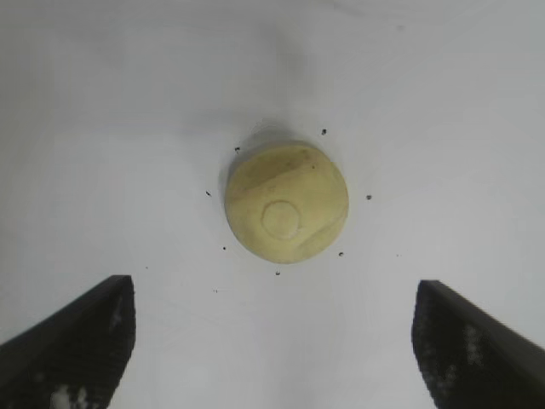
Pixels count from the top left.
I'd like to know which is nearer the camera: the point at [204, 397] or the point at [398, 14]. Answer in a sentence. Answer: The point at [398, 14] is closer.
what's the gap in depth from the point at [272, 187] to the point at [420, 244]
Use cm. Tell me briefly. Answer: 3.8 centimeters more distance.
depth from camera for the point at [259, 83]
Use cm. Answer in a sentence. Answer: It's about 23.1 centimeters away.
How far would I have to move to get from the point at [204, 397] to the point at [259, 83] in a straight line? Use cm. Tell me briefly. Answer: Estimated: 18.7 centimeters.
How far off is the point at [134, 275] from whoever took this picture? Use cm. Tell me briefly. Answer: 25.3 centimeters from the camera.
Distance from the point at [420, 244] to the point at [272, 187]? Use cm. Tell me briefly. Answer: About 9.6 centimeters.
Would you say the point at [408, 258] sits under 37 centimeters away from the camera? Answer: Yes.
